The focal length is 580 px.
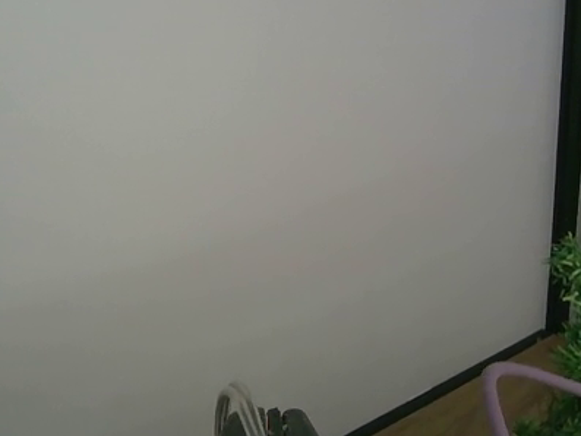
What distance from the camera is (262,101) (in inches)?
27.42

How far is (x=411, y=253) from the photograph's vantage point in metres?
0.901

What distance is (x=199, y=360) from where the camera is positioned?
0.755 metres

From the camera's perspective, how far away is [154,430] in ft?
2.462

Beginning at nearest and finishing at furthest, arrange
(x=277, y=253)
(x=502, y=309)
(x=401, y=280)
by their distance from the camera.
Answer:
(x=277, y=253) → (x=401, y=280) → (x=502, y=309)

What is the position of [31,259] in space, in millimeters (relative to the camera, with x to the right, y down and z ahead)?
(-281, 45, 607)

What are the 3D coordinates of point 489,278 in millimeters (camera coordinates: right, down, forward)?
(348, 107, 1016)

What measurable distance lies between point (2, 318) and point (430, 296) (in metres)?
0.646

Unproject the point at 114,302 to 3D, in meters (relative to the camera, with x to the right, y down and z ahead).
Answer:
(-0.209, 0.100, 0.671)

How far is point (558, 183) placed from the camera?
102.9 cm

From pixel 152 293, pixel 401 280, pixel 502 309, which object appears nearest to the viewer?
pixel 152 293

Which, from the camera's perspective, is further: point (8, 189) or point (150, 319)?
point (150, 319)

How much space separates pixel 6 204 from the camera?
0.579 metres

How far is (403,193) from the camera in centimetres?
85.6

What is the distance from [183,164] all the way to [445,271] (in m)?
0.498

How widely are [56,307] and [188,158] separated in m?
0.227

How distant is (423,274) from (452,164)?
0.179 metres

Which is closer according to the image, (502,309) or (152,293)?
(152,293)

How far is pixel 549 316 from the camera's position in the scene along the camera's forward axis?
114.2 cm

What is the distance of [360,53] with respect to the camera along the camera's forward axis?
2.456 ft

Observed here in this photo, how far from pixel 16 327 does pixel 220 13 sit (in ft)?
1.362

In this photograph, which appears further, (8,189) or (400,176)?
(400,176)

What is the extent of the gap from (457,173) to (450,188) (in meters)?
0.025
